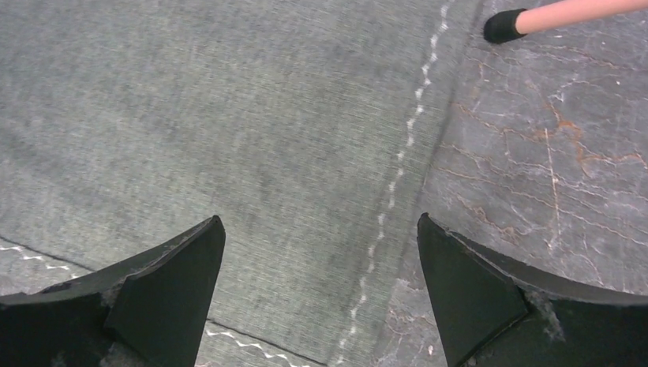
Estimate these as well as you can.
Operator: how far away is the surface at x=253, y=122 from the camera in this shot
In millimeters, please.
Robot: About 251 millimeters from the camera.
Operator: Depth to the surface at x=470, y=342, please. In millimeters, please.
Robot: That's 96 millimeters.
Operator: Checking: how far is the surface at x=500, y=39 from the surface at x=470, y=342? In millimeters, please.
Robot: Approximately 216 millimeters.
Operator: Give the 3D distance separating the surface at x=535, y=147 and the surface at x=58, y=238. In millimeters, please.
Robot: The distance is about 356 millimeters.
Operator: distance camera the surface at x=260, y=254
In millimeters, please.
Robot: About 243 millimeters from the camera.
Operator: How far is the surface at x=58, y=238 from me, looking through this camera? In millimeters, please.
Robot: Around 257 millimeters.
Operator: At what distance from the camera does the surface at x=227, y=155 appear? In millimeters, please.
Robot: 251 millimeters.
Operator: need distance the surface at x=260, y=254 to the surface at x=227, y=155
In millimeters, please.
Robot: It comes to 76 millimeters.
